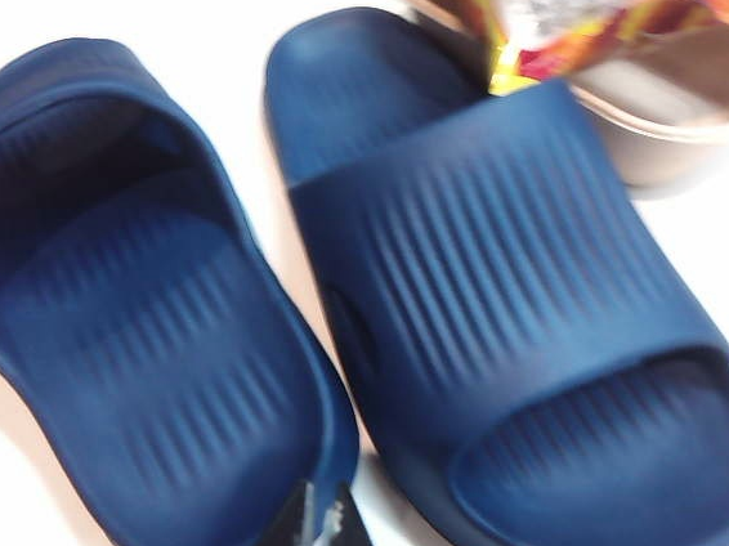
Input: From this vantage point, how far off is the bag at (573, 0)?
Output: 18.4 cm
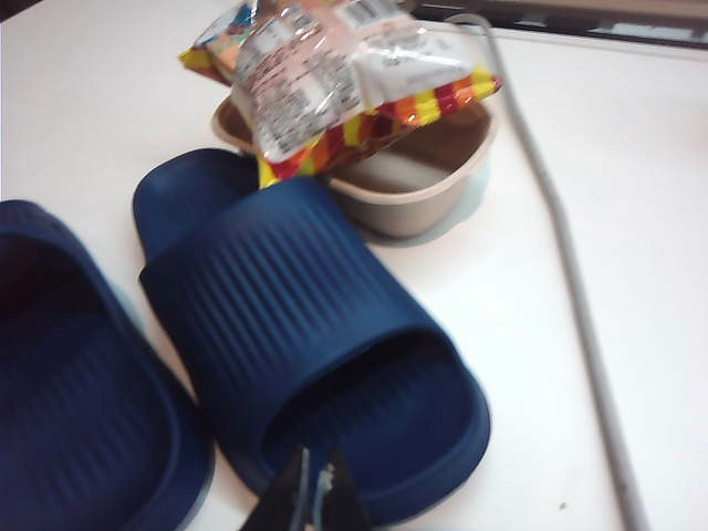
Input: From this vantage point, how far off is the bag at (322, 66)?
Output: 25.3 cm
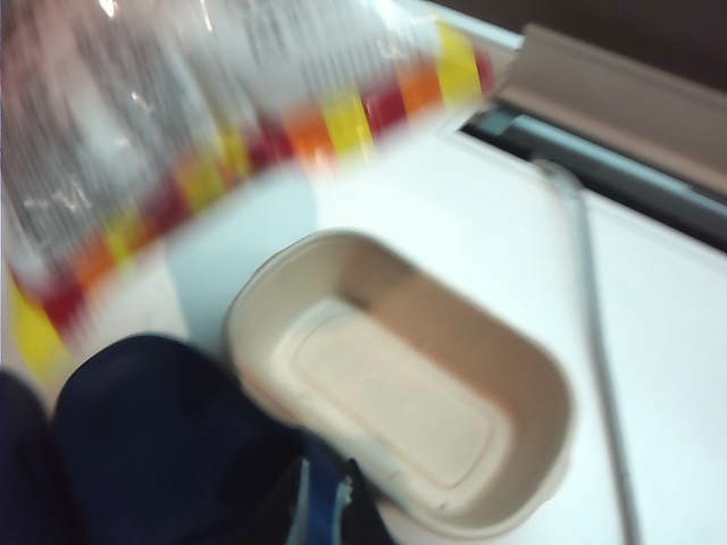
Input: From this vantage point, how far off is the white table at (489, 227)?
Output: 38.5 cm
